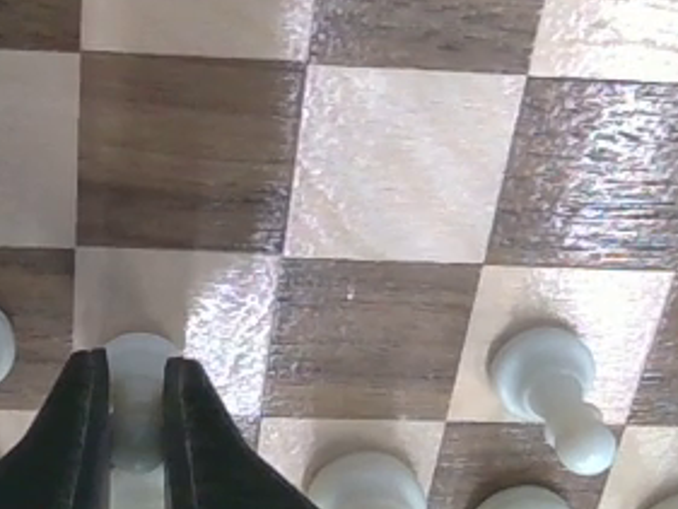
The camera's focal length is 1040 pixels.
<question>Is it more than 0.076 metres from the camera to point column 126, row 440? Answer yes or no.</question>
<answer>Yes.</answer>
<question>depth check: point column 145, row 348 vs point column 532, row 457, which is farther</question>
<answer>point column 532, row 457</answer>
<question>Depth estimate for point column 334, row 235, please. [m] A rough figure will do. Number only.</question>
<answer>0.16</answer>
